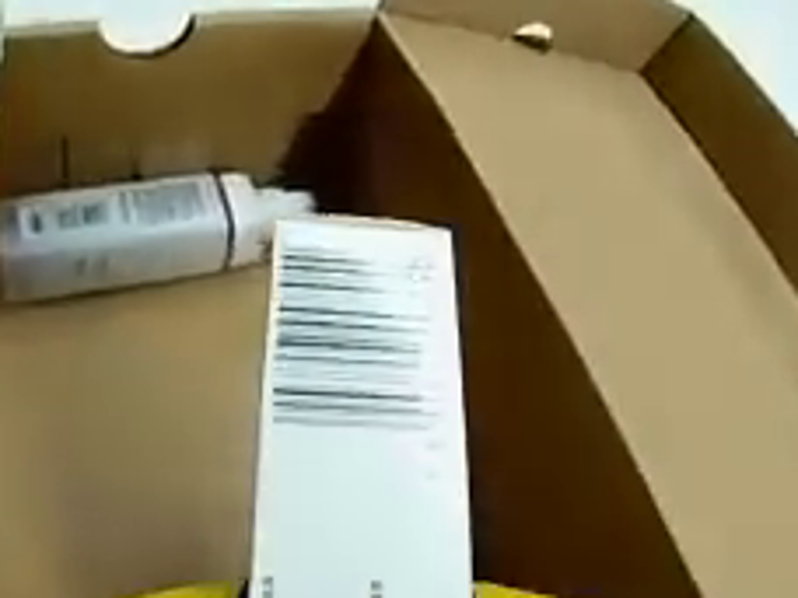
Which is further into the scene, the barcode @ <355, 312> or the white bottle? I think the white bottle.
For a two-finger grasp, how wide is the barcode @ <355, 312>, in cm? Probably around 2.1 cm.
